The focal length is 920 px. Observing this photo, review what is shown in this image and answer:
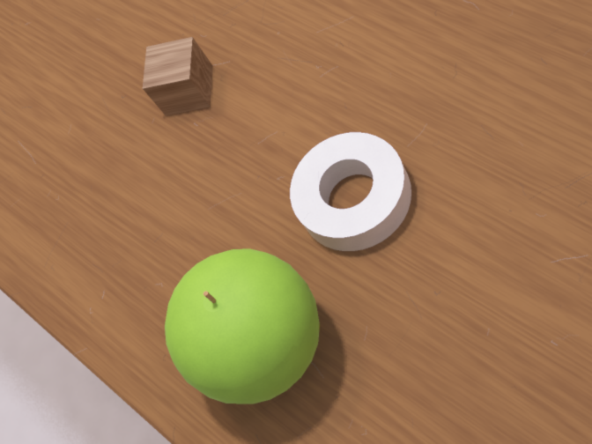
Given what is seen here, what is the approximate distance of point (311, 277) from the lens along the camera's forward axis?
0.524 meters

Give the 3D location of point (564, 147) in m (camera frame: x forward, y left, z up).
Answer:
(0.507, -0.147, 0.041)

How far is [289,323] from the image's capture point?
451 millimetres

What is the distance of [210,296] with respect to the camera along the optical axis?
44.5 centimetres

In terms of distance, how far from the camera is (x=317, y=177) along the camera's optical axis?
528 mm

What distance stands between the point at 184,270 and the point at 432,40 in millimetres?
207

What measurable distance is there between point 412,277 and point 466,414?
8.1 centimetres

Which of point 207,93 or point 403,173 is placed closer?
point 403,173

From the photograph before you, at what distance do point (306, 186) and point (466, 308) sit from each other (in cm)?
11.5

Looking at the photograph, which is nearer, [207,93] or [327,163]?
[327,163]

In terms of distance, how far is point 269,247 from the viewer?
54.1 centimetres

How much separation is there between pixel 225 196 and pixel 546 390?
224 mm

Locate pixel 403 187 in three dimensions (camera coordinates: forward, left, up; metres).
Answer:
(0.507, -0.059, 0.019)

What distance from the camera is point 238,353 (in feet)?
1.455

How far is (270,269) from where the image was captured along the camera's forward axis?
462 millimetres

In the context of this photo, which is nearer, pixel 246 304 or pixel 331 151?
pixel 246 304

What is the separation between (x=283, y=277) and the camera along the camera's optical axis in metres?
0.462
